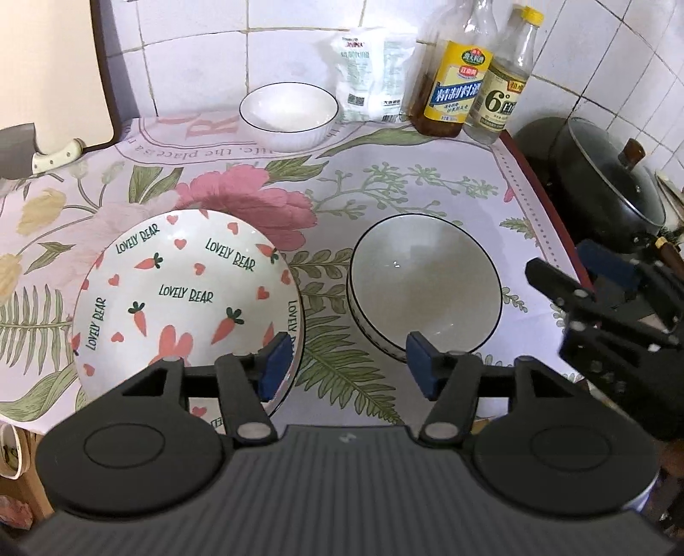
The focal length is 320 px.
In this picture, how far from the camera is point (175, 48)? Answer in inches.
Its depth is about 12.4 in.
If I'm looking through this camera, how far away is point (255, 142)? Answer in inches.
About 13.9 in.
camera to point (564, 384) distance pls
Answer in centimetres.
I'd estimate 7.0 cm.
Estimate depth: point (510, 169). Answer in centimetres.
Somewhere near 44.9 cm.
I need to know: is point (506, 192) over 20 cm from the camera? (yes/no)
Yes.
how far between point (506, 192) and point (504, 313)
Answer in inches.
They're about 7.9 in apart.
